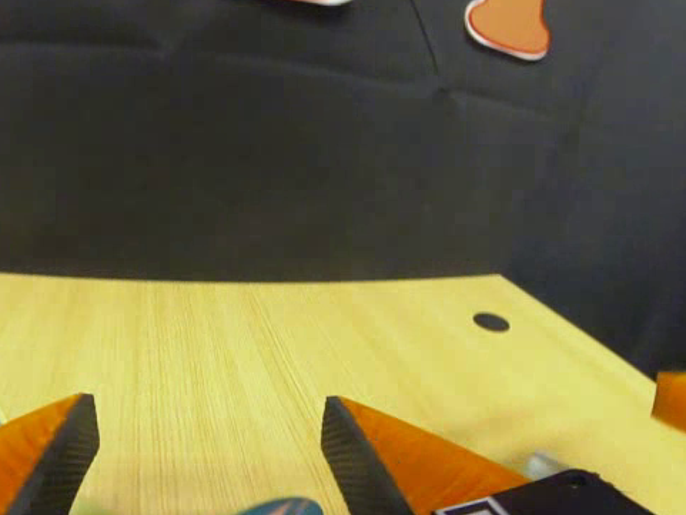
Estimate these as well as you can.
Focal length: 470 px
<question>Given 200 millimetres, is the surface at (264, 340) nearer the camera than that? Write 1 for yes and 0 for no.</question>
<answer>0</answer>
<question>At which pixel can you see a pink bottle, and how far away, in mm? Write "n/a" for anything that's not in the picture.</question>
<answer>n/a</answer>
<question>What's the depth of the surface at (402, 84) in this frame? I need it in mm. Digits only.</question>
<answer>491</answer>
